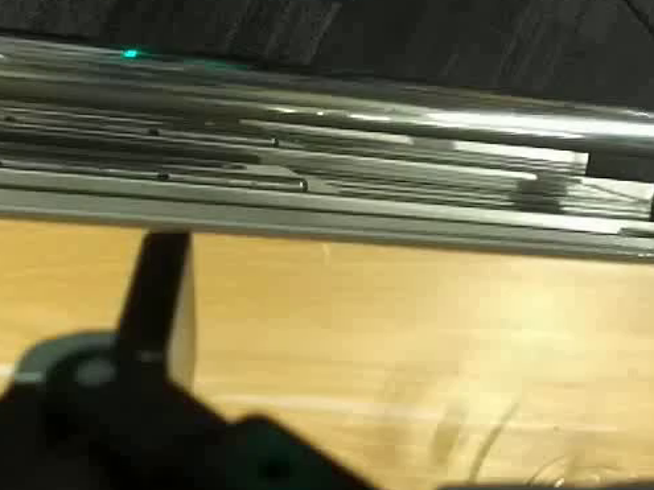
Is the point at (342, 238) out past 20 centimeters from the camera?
yes
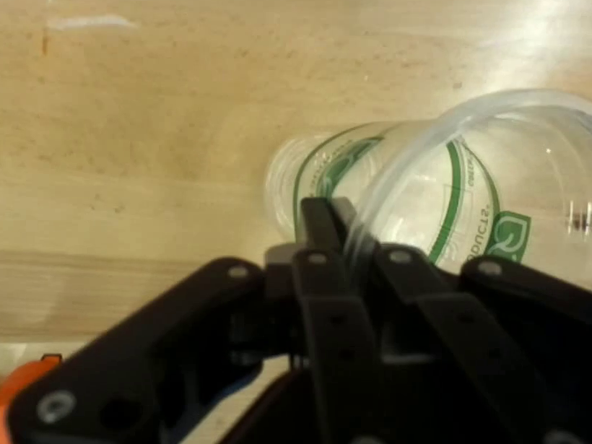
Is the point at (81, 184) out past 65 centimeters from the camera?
no
